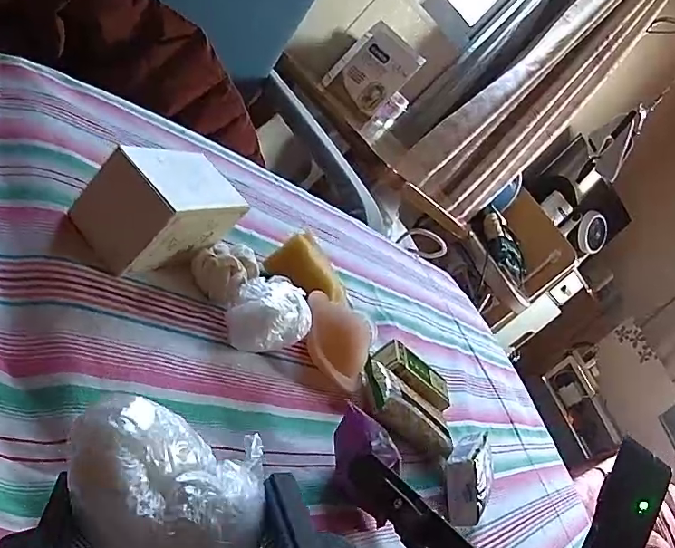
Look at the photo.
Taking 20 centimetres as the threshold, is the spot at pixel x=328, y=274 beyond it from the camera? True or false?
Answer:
True
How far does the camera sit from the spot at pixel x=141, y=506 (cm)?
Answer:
9.5 centimetres from the camera.
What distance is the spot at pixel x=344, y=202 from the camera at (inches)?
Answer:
I'd say 36.7 inches.
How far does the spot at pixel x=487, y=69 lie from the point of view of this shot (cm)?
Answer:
I'd say 179.0 centimetres.
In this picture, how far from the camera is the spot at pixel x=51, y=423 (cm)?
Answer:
18.4 centimetres or so.
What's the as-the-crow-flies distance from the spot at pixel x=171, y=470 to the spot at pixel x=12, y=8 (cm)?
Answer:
approx 68.5 centimetres
